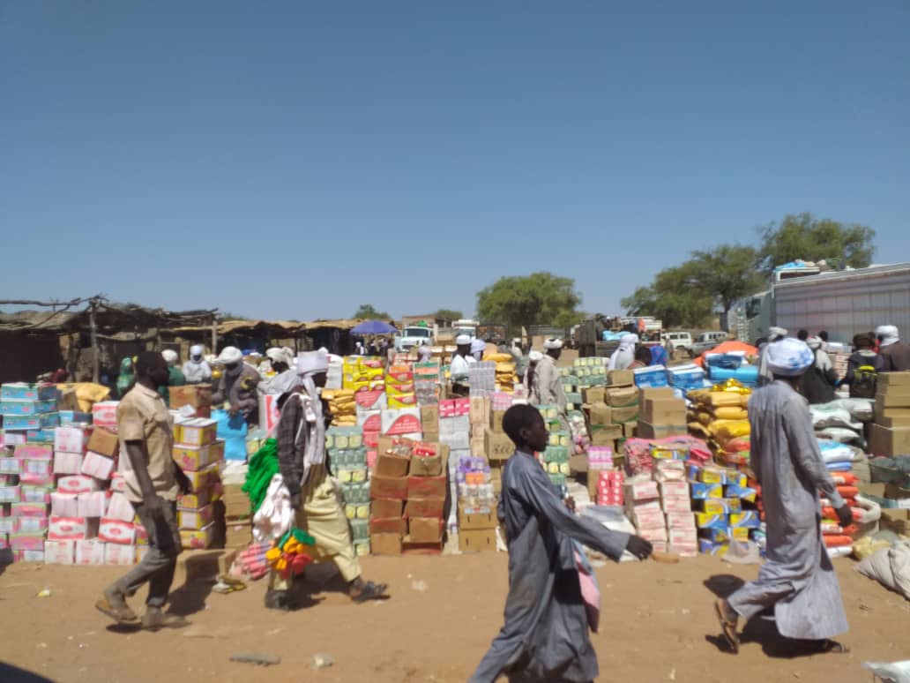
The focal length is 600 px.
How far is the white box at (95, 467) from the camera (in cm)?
511.3
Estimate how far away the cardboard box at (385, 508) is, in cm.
536.7
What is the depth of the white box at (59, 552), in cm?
516.8
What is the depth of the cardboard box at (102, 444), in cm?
507.4
